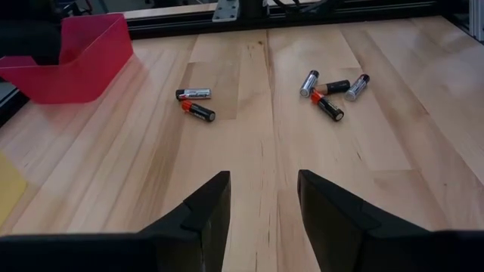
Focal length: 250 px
To get my fingers lined up with the red-tipped battery located at (192, 108), which way and how far do I move sideways? A rough figure will do.
Answer:
The sideways correction needed to align the end effector with the red-tipped battery located at (192, 108) is 0.08 m left.
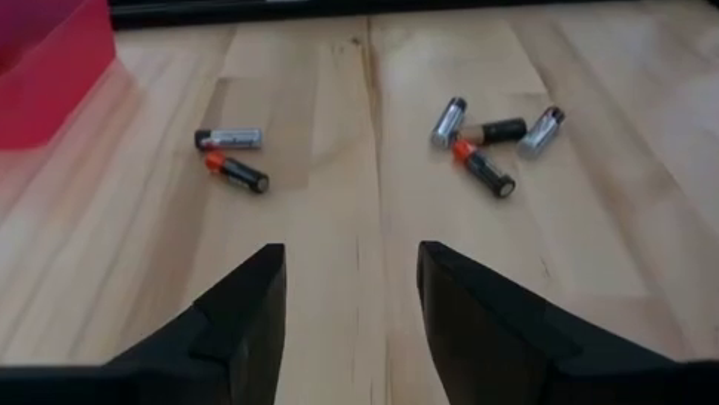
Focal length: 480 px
To get my fingers lined up with the silvery battery located at (211, 138), which way and how far do I move sideways? A rough figure will do.
Answer:
The sideways correction needed to align the end effector with the silvery battery located at (211, 138) is 0.08 m left.
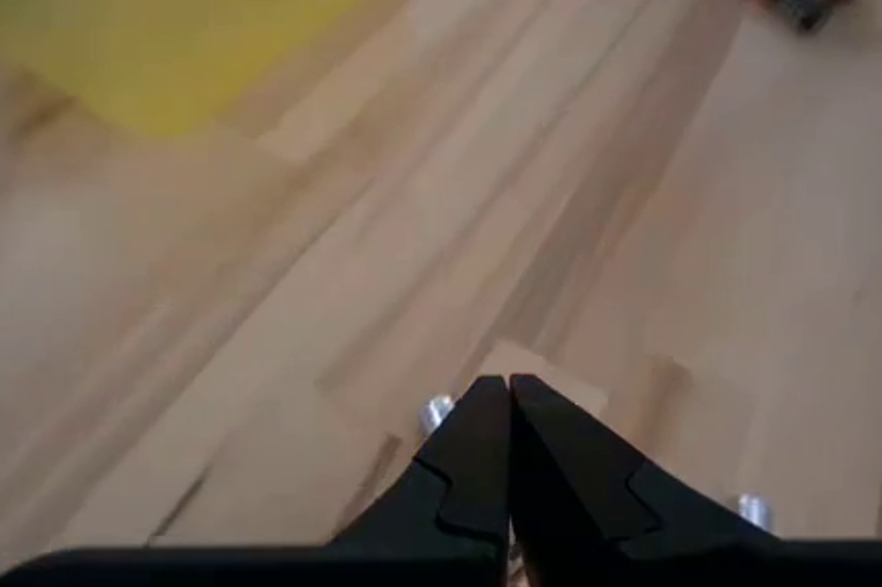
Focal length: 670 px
To get my fingers lined up with the yellow bin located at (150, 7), which way and how far do I move sideways? A rough figure will do.
Answer:
The sideways correction needed to align the end effector with the yellow bin is 0.10 m left.
